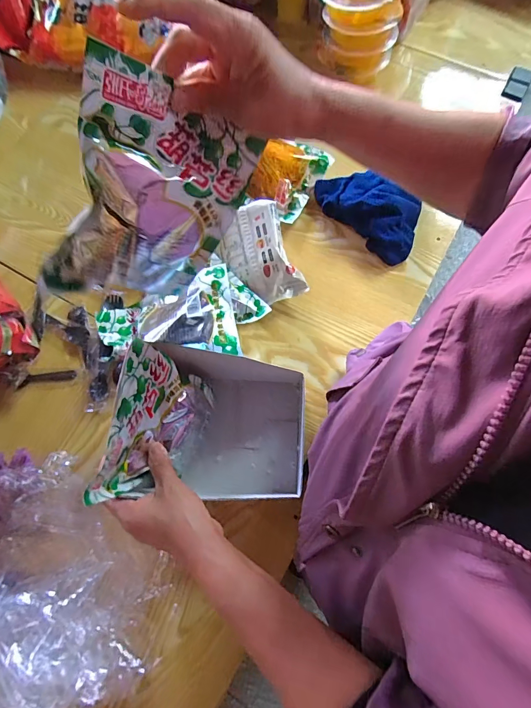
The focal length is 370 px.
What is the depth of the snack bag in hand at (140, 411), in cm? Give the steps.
Edges: (138, 337), (89, 505)
Physical span ≈ 19.2 cm
Apparent span = sqrt((138 - 89)^2 + (505 - 337)^2) = 175 px
Depth = focal length * physical span / apparent span = 370 * 19.2 / 175 = 40.6 cm
